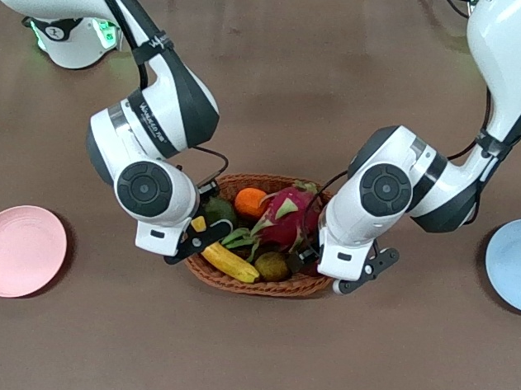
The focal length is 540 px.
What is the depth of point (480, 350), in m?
1.044
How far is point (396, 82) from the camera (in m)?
1.271
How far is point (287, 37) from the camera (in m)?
1.302
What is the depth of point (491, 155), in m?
0.729
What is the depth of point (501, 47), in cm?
66.2
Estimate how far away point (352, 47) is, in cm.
129.2
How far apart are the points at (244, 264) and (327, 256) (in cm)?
29.8
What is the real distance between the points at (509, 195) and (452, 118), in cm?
21.7
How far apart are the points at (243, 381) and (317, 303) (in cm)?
20.8
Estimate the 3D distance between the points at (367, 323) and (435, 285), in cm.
16.1
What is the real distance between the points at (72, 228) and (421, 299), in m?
0.743
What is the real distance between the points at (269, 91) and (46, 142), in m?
0.517
